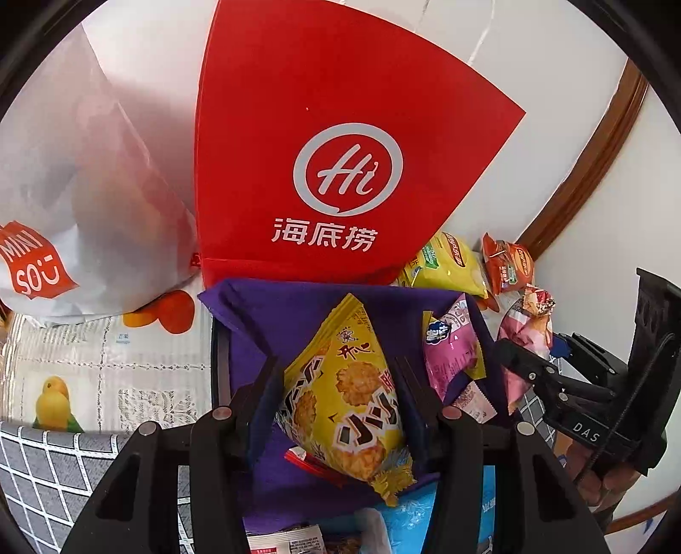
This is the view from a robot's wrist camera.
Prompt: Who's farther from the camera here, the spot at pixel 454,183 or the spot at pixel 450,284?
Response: the spot at pixel 450,284

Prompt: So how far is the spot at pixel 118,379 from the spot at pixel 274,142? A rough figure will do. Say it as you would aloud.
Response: two hundred thirty-seven millimetres

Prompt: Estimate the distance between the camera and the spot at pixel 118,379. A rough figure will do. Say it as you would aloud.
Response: one hundred sixty-eight millimetres

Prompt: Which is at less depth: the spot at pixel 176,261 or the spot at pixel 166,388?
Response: the spot at pixel 166,388

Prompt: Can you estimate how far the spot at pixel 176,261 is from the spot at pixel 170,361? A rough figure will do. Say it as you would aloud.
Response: ninety-seven millimetres

